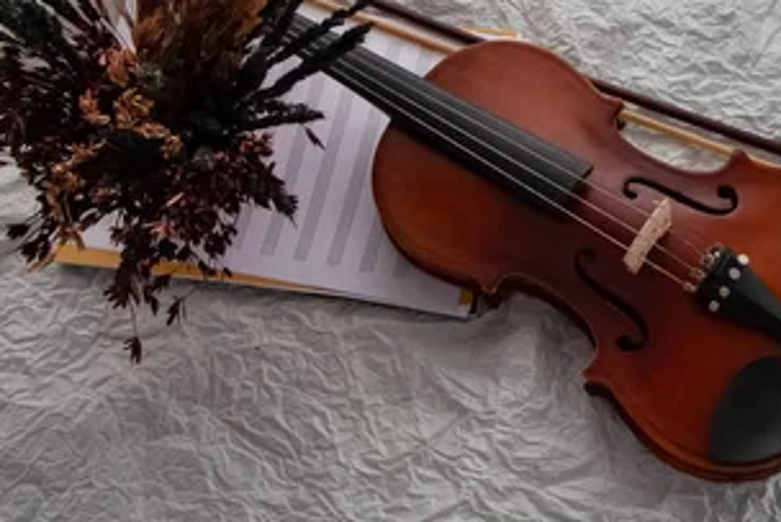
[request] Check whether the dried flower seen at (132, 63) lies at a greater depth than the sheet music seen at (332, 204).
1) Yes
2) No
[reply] 2)
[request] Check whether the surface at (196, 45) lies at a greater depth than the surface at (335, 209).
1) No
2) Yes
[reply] 1)
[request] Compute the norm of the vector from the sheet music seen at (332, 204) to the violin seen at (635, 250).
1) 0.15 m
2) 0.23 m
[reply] 2)
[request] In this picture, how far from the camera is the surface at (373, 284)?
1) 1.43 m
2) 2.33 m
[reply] 1)
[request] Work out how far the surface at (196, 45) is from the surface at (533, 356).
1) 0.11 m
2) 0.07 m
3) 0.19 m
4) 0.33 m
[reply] 4)
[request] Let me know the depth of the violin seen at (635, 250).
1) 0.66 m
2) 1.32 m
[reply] 2)
